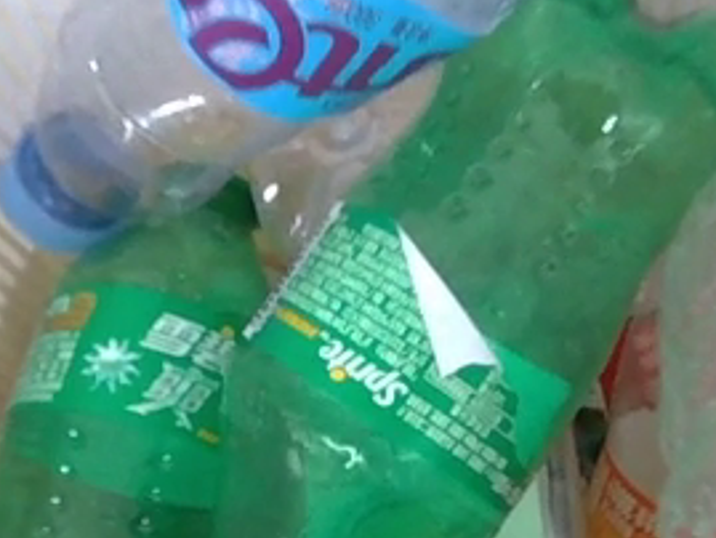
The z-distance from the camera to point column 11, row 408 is 23 cm.
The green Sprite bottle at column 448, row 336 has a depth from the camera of 18 cm.
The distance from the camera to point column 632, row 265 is 19 cm.
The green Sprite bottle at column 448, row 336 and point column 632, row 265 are 4 cm apart.
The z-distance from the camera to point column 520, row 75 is 19 cm.
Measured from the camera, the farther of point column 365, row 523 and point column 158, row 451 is point column 158, row 451.
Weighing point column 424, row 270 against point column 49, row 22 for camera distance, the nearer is point column 424, row 270.
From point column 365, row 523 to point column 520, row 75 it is 9 cm.
